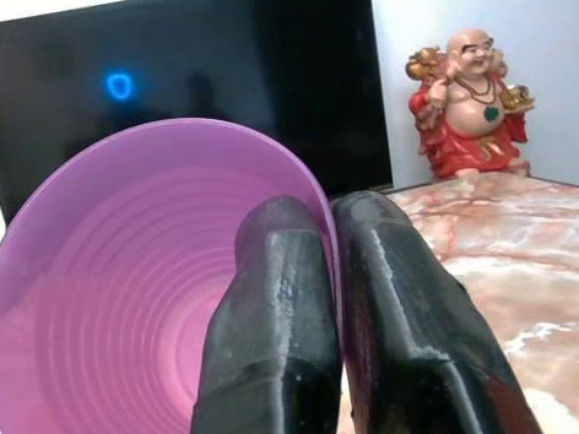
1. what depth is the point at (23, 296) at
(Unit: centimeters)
10.2 cm.
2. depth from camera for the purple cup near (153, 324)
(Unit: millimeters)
133 mm.
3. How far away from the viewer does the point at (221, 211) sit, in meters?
0.126 m.
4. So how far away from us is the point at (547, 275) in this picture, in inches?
20.6 in.
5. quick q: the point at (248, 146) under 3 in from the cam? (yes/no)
No.
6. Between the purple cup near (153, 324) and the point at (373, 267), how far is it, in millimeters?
84 mm.
